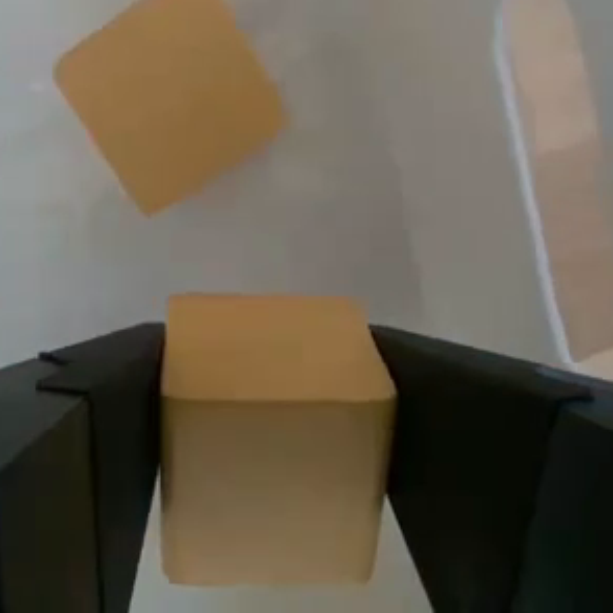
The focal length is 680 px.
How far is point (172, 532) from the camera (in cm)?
9.2
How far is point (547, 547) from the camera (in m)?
0.06
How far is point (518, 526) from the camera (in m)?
0.07
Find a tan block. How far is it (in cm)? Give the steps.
Location: (278, 393)
Endpoints: (163, 439), (390, 439)
Size in pixels = 390 - 163 = 227 px
Actual size ≈ 3.0 cm
Depth = focal length · actual size / size in pixels = 680 · 3.0 / 227 = 9.0 cm
